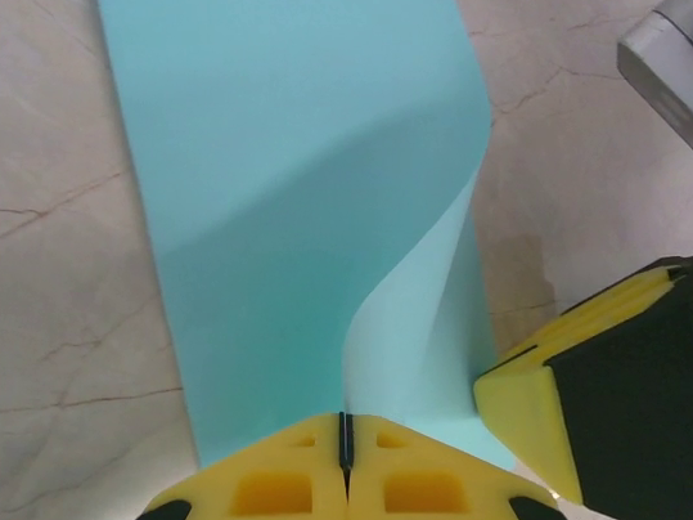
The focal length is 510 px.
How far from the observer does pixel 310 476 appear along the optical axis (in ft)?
0.228

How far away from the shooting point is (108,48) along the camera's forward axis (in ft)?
0.359

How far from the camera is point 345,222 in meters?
0.137

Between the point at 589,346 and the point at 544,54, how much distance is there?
11.0 cm

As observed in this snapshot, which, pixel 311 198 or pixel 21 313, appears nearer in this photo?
pixel 21 313

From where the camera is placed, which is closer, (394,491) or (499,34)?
(394,491)

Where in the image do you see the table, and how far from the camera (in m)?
[30,265], 0.102 m

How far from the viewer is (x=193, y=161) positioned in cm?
11.8

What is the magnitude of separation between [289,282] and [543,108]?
11.0 cm

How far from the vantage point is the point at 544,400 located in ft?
0.401

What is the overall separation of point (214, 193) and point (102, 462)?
64 mm

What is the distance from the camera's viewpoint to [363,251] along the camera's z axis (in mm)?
139

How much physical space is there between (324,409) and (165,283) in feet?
0.172

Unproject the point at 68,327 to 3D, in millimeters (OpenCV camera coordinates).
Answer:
(-58, 14, 105)

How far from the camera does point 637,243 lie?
0.197 m

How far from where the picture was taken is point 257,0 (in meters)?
0.126

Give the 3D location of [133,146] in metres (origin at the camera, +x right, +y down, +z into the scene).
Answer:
(-0.048, -0.025, 0.112)

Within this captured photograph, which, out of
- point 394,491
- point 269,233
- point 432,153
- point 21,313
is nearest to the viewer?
point 394,491
